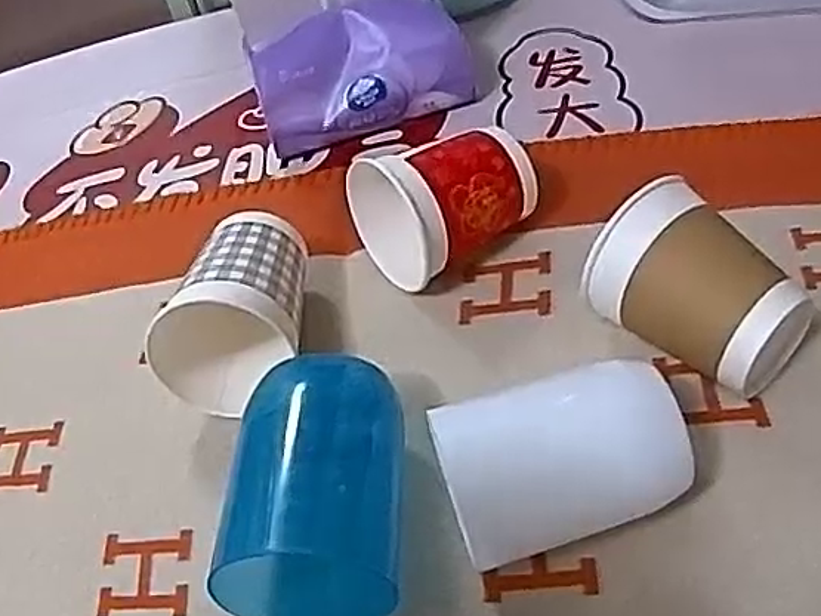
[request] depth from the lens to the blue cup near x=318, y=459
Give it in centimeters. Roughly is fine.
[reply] 34 cm.
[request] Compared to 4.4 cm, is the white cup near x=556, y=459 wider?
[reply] Yes.
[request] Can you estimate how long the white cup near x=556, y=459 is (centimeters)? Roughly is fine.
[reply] 9 cm.
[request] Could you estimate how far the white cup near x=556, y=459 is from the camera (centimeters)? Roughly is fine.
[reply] 33 cm.
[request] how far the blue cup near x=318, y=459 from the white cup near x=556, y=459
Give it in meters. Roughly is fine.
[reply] 0.09 m.
